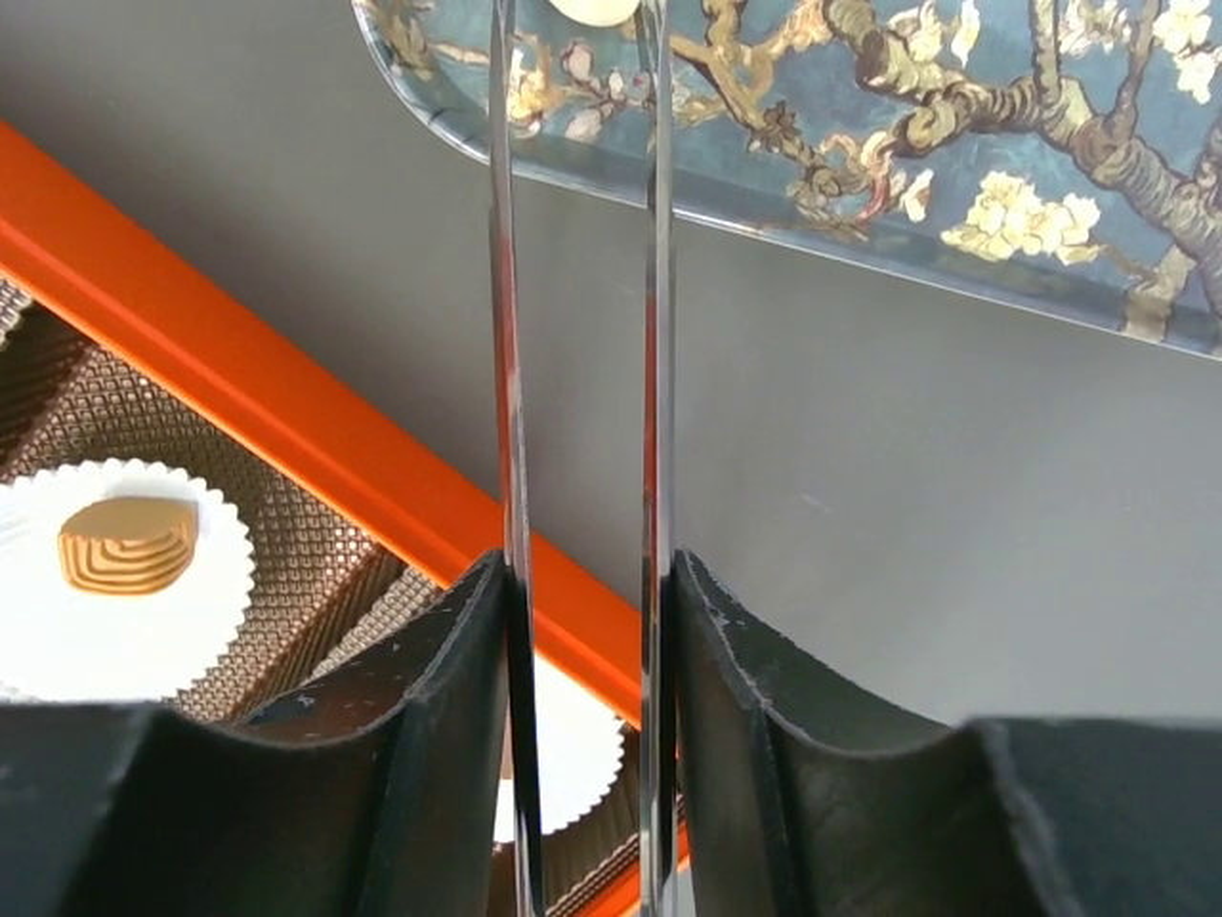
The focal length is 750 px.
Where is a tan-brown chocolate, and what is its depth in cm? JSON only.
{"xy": [125, 545], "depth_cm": 19.0}
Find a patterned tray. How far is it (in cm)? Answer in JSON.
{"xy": [1007, 151], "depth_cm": 19.8}
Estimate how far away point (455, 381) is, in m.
0.210
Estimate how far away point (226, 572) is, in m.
0.192
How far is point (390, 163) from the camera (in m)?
0.187
